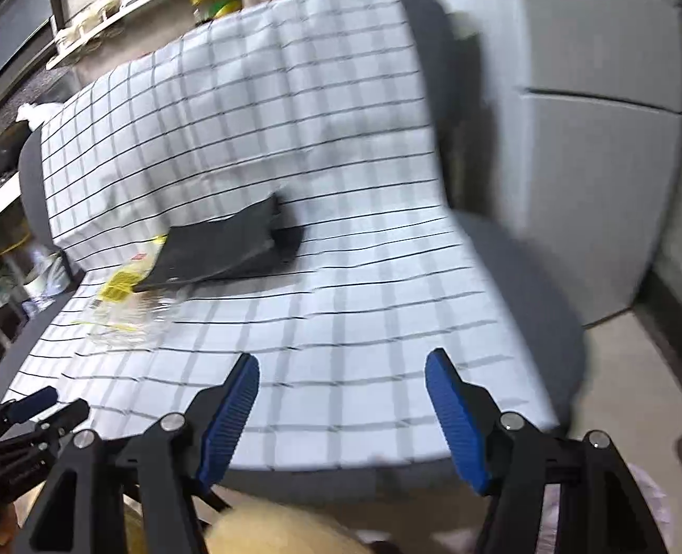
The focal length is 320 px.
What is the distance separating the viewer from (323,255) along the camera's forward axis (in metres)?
0.396

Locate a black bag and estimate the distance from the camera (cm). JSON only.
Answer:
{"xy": [226, 245], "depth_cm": 36.9}

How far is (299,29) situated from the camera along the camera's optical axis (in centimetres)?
35.1

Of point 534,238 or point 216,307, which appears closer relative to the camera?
point 216,307

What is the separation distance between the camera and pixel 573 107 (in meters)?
0.349

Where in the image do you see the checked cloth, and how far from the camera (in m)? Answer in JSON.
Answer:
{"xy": [342, 293], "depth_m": 0.328}

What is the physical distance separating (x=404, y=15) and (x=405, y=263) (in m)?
0.350

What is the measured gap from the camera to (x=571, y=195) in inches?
17.62

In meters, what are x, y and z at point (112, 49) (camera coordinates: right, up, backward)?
(-0.712, 0.711, -0.620)

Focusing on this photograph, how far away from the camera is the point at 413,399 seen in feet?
0.713

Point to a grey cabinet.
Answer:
[604,109]

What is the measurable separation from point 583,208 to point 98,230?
0.878 m

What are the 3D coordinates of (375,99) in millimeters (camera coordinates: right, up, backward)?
(47, 238, -387)

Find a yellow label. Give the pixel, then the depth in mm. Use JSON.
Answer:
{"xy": [120, 285], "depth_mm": 372}

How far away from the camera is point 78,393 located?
0.260 m

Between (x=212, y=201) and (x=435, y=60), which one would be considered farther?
(x=212, y=201)

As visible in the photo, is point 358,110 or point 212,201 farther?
point 212,201

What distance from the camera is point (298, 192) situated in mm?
461

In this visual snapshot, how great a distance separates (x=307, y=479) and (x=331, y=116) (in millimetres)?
413

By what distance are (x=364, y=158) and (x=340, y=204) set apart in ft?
0.251

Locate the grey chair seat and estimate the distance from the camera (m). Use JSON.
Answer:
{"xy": [525, 283], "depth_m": 0.278}

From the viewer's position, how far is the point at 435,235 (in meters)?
0.379
